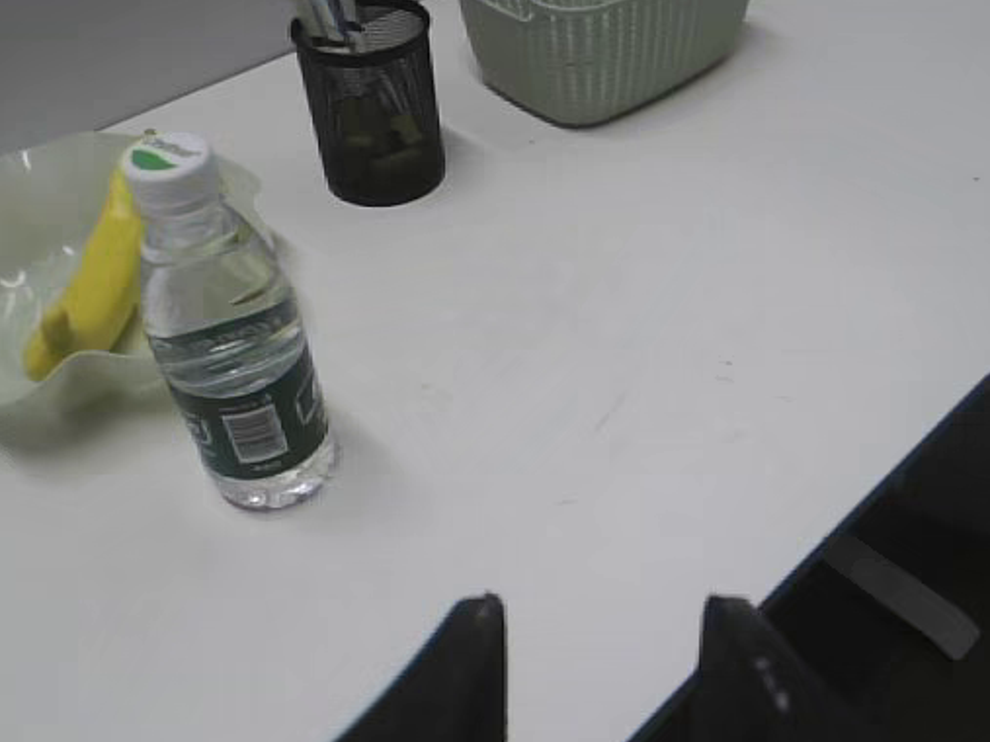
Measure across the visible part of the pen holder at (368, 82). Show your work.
True size ≈ 7.6 cm
Edges: (309, 107), (433, 93)
Size in pixels = sqrt((433 - 309)^2 + (107 - 93)^2) = 125 px
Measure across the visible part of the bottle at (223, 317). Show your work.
True size ≈ 5.6 cm
Edges: (150, 346), (292, 291)
Size in pixels = sqrt((292 - 150)^2 + (346 - 291)^2) = 152 px
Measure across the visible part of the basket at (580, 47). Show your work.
True size ≈ 18.2 cm
Edges: (473, 49), (729, 49)
Size in pixels = 729 - 473 = 256 px
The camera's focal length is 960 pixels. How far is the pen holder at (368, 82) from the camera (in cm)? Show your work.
Distance = focal length * true size / size in pixels = 960 * 7.6 / 125 = 58.4 cm
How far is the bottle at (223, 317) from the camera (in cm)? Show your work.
Distance = focal length * true size / size in pixels = 960 * 5.6 / 152 = 35.4 cm
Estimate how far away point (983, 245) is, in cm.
56.8
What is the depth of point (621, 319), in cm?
52.9
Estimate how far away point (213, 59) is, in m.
0.70
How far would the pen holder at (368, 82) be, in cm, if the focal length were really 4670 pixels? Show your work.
Distance = focal length * true size / size in pixels = 4670 * 7.6 / 125 = 283.9 cm
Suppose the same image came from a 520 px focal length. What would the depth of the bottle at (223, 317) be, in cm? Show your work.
Distance = focal length * true size / size in pixels = 520 * 5.6 / 152 = 19.2 cm
